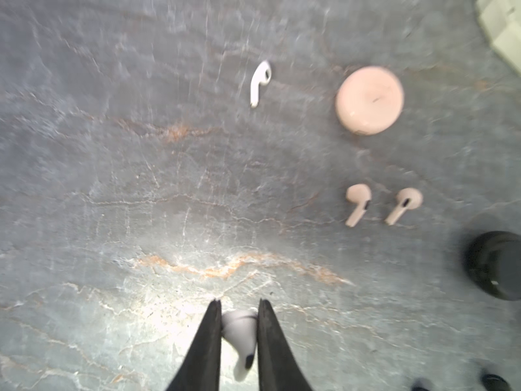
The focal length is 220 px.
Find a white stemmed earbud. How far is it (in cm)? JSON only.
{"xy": [261, 78], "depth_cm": 18.3}
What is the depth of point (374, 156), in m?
0.187
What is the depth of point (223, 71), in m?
0.188
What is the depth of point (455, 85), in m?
0.194
